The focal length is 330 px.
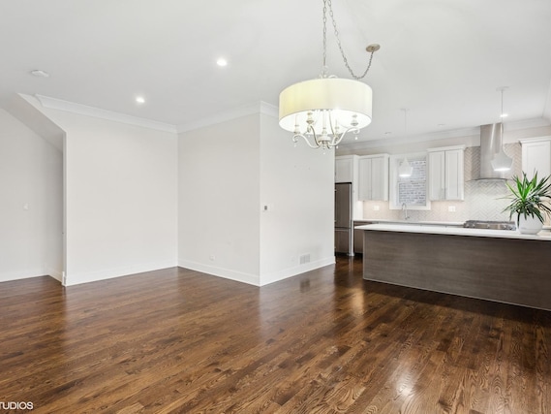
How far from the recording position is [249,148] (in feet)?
16.5

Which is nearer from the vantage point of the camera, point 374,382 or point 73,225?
point 374,382

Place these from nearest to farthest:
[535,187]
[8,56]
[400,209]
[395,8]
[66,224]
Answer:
[395,8] → [8,56] → [535,187] → [66,224] → [400,209]

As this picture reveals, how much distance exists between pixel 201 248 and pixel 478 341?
420 centimetres

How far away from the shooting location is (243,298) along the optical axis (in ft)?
14.1

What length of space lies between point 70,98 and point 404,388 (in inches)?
202

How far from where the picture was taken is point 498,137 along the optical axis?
6272 mm

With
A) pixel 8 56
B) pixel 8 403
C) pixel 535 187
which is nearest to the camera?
pixel 8 403

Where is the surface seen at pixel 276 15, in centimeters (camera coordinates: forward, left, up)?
(259, 0, 149)

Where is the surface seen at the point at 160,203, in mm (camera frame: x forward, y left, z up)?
(6014, 2123, 70)

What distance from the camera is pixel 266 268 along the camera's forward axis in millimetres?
5045

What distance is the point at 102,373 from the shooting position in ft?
7.78

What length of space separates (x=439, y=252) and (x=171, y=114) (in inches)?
180

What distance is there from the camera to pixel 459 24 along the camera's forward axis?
2790 mm

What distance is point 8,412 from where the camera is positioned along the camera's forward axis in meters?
1.91

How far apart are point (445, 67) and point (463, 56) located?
0.26 meters

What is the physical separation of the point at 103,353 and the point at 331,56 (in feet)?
11.2

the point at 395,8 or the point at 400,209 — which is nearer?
the point at 395,8

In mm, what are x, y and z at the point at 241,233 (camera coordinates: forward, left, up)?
(5167, 535, -410)

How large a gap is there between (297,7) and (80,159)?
4.06 meters

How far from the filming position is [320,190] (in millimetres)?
6227

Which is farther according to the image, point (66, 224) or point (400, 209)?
point (400, 209)

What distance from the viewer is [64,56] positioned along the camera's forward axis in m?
3.25
